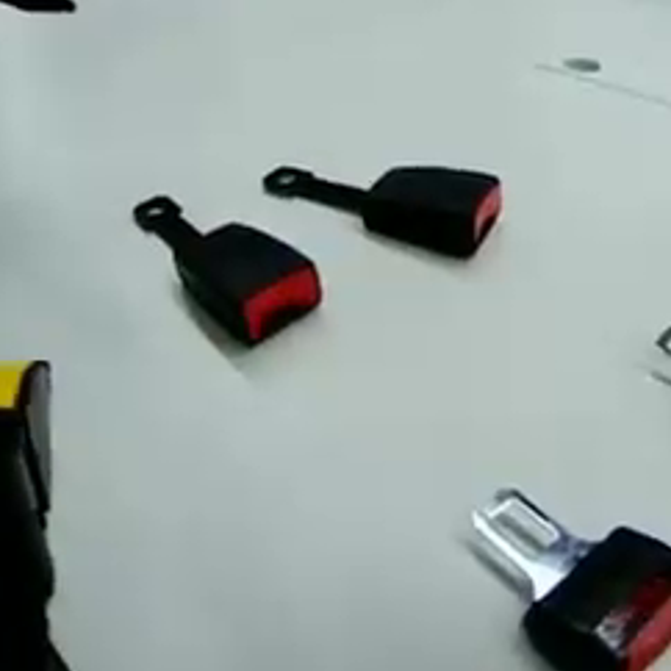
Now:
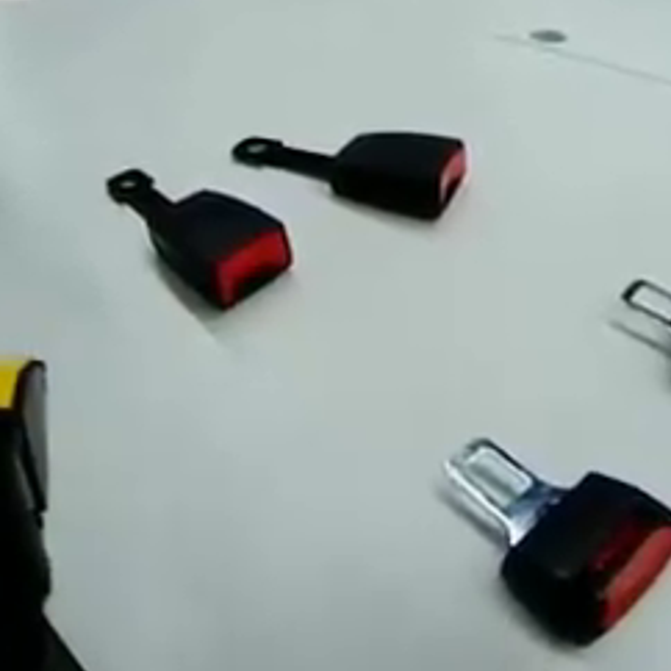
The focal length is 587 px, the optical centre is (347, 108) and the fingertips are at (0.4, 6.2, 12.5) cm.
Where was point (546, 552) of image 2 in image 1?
[570, 607]
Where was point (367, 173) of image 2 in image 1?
[400, 207]
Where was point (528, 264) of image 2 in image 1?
[561, 305]
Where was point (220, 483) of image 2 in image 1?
[241, 522]
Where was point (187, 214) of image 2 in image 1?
[215, 247]
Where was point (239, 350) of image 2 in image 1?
[266, 387]
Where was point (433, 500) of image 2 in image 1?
[458, 549]
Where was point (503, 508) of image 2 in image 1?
[529, 560]
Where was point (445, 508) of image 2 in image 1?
[469, 558]
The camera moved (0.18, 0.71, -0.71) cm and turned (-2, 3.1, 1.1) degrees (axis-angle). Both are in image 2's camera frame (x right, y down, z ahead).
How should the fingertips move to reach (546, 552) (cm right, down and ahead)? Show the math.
In image 1: (570, 607)
Lens distortion: too large to triangulate
Depth by eye ~ 12.7 cm
Right of the camera ~ 5.8 cm
Down from the camera ~ 12.9 cm
Offset = (right, down, depth) - fingertips = (5.8, 12.9, 12.7) - (0.4, 6.2, 12.5) = (5.4, 6.7, 0.2) cm
Between the fingers? no
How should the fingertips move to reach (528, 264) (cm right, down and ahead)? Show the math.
In image 1: (561, 305)
Lens distortion: too large to triangulate
Depth by eye ~ 28.8 cm
Right of the camera ~ 9.4 cm
Down from the camera ~ 8.1 cm
Offset = (right, down, depth) - fingertips = (9.4, 8.1, 28.8) - (0.4, 6.2, 12.5) = (9.0, 1.9, 16.3) cm
Between the fingers? no
